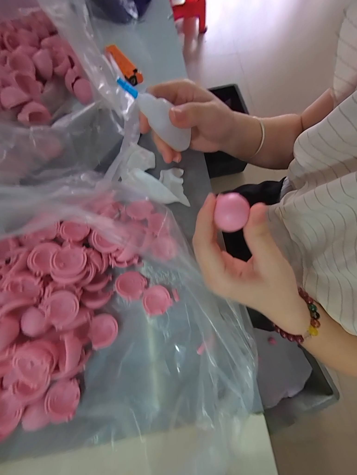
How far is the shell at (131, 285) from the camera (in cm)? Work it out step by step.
Edges: (114, 285), (147, 285)
Real span ~ 3.4 cm
Apparent span = 147 - 114 = 33 px
Focal length ~ 180 px
Distance from the camera = focal length * real span / apparent span = 180 * 3.4 / 33 = 18.5 cm
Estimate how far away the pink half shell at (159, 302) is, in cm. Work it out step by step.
Edges: (157, 285), (157, 315)
Real span ~ 3.3 cm
Apparent span = 315 - 285 = 30 px
Distance from the camera = focal length * real span / apparent span = 180 * 3.3 / 30 = 19.8 cm
